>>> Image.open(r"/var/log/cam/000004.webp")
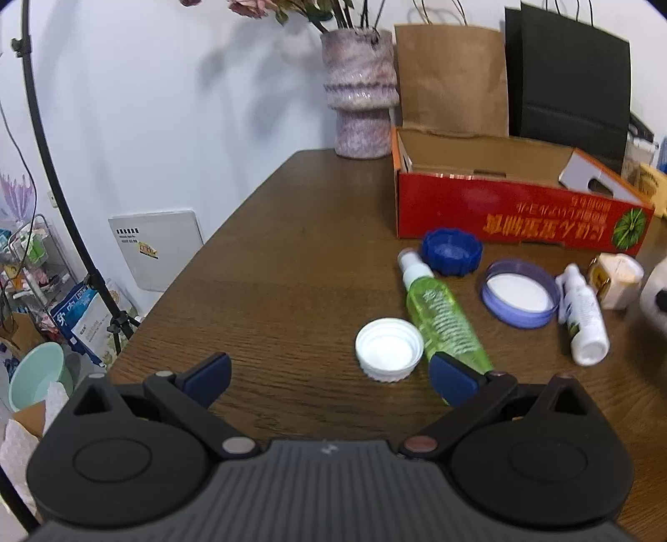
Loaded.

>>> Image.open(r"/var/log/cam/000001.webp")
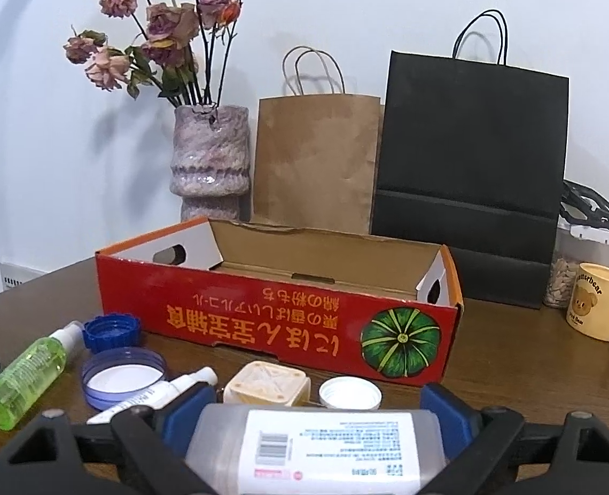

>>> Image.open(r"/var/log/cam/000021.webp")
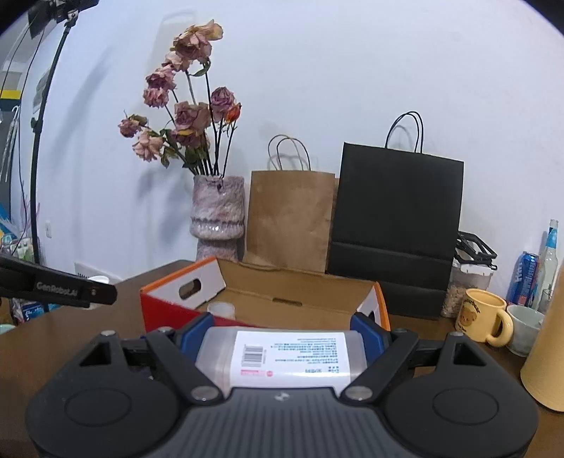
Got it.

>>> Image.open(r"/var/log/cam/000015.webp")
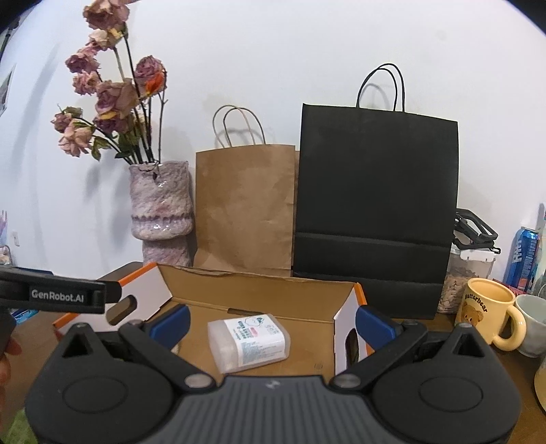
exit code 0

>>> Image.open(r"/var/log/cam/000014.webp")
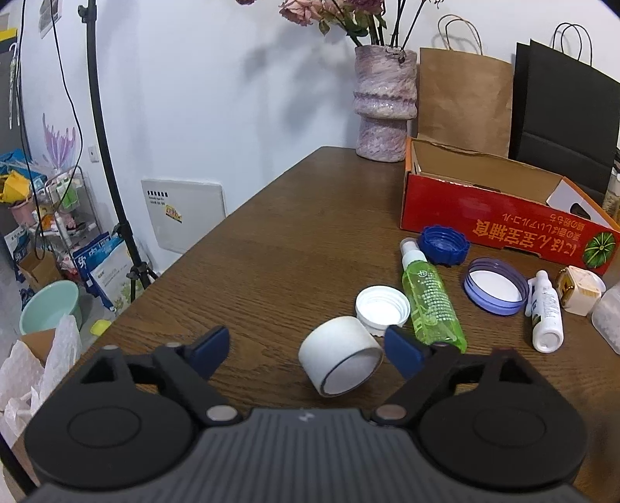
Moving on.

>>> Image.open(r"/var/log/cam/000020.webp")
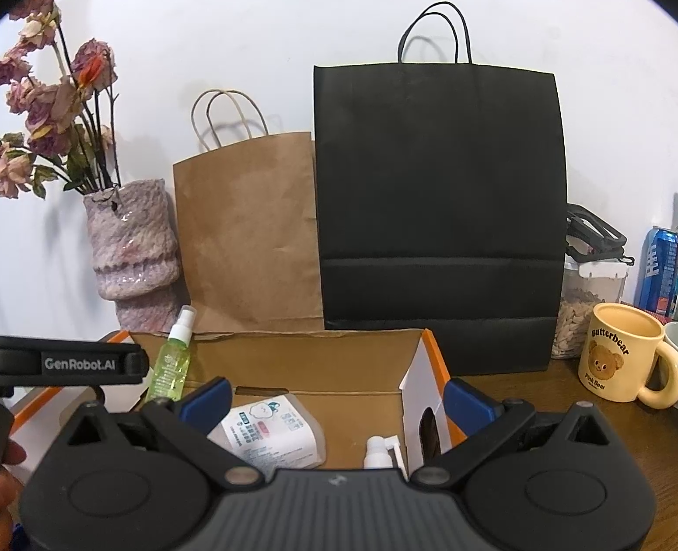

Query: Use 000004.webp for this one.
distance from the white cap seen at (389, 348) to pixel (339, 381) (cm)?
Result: 3.7 cm
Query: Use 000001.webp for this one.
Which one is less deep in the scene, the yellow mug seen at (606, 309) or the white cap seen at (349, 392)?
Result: the white cap
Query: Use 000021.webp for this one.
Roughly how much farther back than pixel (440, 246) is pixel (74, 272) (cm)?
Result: 58.6 cm
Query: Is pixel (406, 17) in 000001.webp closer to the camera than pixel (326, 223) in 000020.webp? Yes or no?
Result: no
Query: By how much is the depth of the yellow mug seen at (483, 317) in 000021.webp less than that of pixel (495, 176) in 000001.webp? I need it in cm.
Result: 11.1 cm
